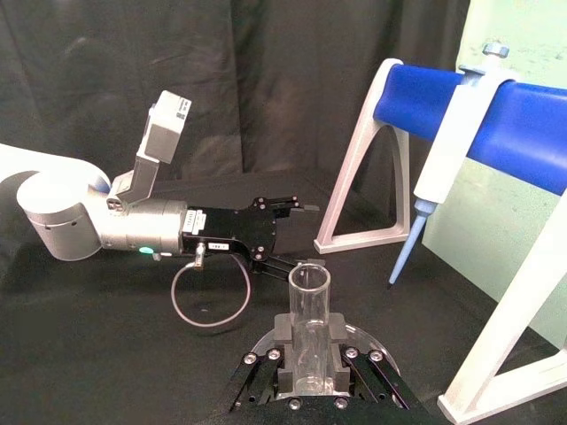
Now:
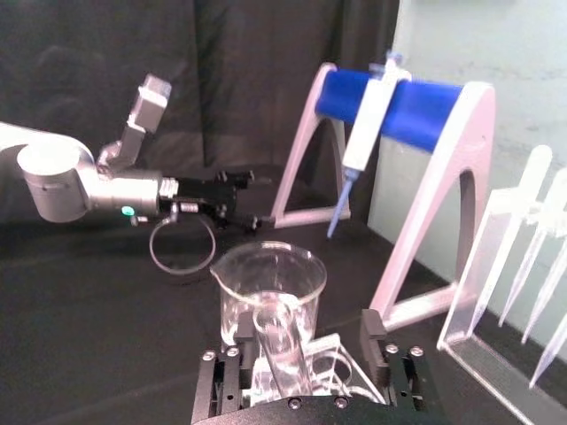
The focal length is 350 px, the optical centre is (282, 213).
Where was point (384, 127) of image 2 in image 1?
[474, 148]
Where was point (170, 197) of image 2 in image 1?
[195, 233]
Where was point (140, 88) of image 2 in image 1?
[151, 111]
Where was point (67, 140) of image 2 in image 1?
[80, 163]
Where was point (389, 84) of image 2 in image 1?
[487, 90]
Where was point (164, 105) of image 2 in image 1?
[179, 129]
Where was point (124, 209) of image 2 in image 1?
[141, 249]
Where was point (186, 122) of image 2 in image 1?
[223, 124]
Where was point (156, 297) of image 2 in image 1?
[179, 353]
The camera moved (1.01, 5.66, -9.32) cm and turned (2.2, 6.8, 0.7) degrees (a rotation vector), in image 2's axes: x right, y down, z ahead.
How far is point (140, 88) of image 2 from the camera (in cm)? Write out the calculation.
Match in image 1: (151, 111)
Lens distortion: small
With the camera's turn undone = (151, 111) rotated by (-2.2, -6.8, -0.7) degrees = (102, 122)
Parallax in x = 102 - 140 = -38 px
Pixels from centre = 102 - 282 = -180 px
Depth = (focal length * move right - pixels from centre * move ahead) / parallax = (350 * 1.01 - (-180) * (-9.32)) / (-38) = (353.5 - 1677.6) / (-38) = -1324.1 / (-38) = 34.8 cm
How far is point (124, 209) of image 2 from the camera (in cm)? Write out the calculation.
Match in image 1: (141, 249)
Lens distortion: small
With the camera's turn undone = (141, 249) rotated by (-2.2, -6.8, -0.7) degrees = (90, 267)
Parallax in y = 267 - 209 = 58 px
Pixels from centre = 267 - 213 = 54 px
Depth = (focal length * move down - pixels from centre * move ahead) / parallax = (350 * 5.66 - 54 * (-9.32)) / 58 = (1981 - (-503.28)) / 58 = 2484.28 / 58 = 42.8 cm
